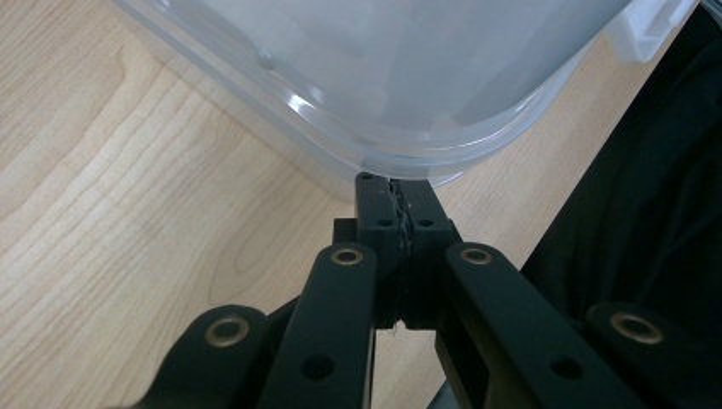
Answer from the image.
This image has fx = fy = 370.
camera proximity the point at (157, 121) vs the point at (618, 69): The point at (157, 121)
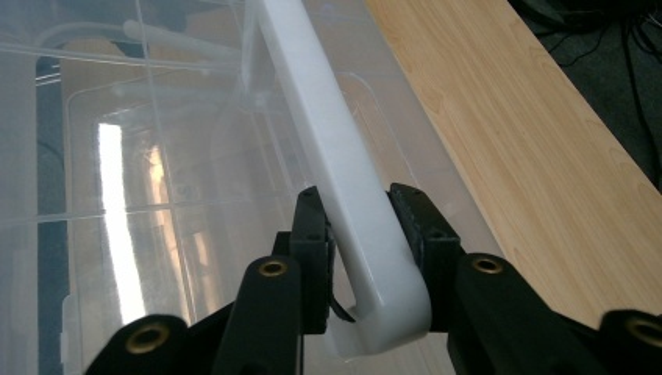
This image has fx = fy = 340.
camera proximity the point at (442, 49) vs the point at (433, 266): The point at (433, 266)
